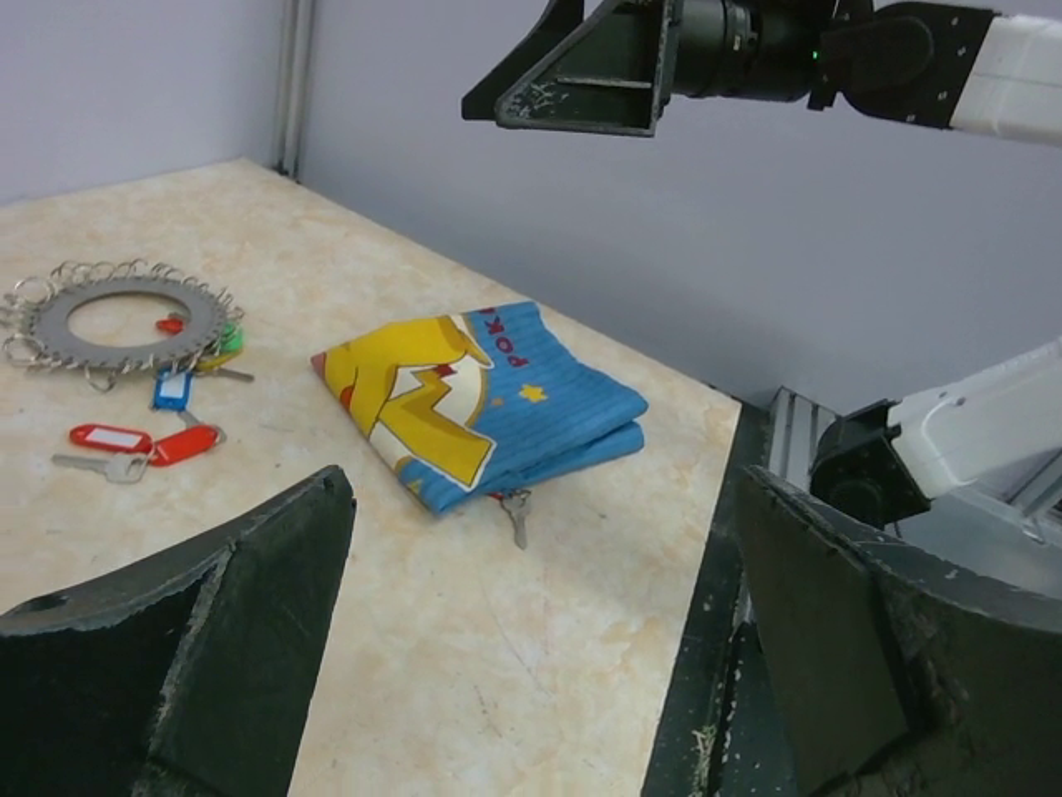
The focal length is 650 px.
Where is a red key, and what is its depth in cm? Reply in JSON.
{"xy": [90, 435], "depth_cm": 42.2}
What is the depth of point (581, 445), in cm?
55.2
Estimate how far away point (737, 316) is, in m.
0.78
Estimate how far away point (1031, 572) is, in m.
0.65
